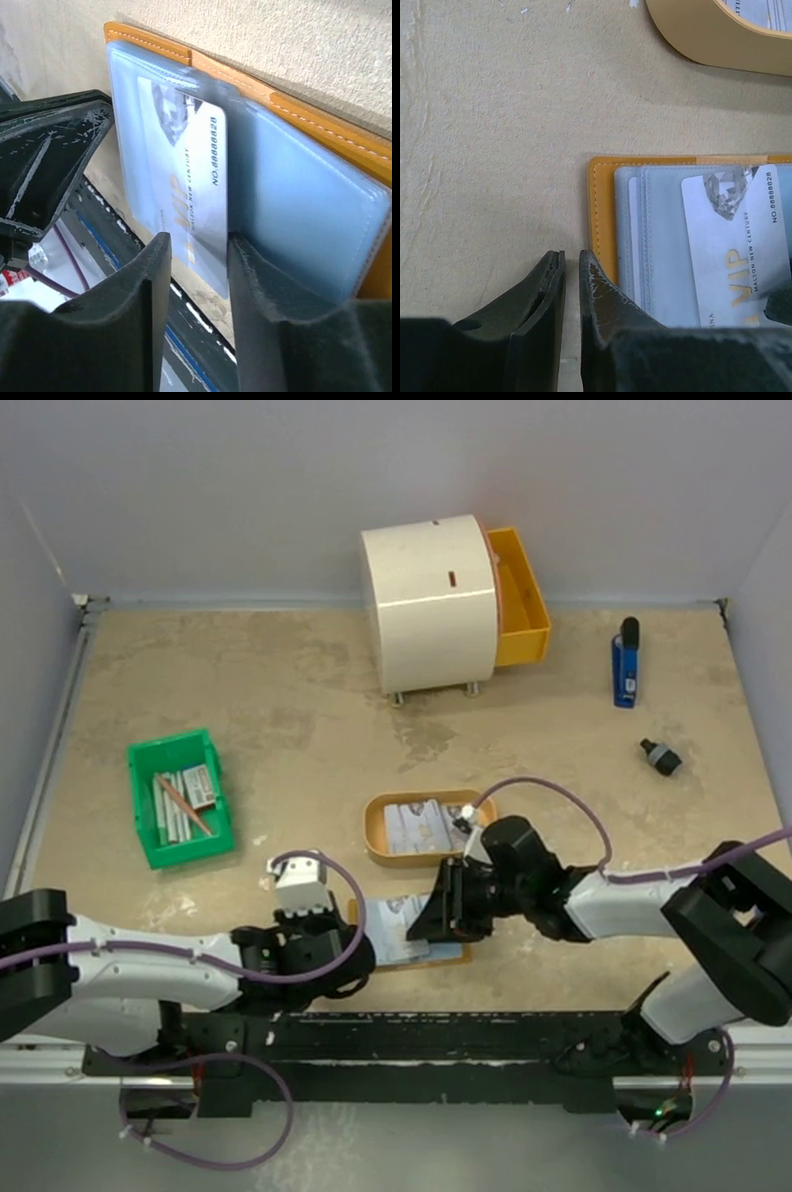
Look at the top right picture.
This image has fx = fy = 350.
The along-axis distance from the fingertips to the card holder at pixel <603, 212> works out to 0.7 inches.
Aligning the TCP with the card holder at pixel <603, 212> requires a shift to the right.
